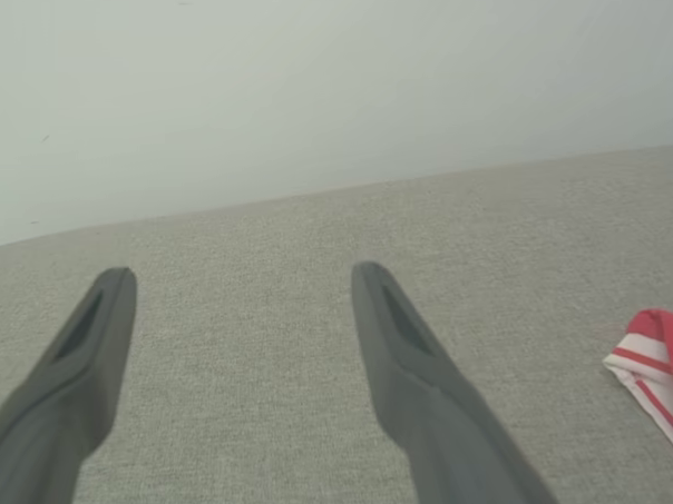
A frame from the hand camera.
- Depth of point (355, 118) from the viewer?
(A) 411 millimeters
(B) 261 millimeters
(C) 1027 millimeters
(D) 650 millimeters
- (D) 650 millimeters
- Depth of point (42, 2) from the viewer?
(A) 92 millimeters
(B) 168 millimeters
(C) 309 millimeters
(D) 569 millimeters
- (D) 569 millimeters
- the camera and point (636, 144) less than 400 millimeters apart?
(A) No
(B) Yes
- (A) No
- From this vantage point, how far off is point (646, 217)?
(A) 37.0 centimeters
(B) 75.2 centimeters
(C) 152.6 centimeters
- (A) 37.0 centimeters
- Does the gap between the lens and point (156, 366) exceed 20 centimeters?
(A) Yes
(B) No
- (A) Yes
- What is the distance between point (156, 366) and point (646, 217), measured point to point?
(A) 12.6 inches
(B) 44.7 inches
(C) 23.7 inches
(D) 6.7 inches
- (A) 12.6 inches
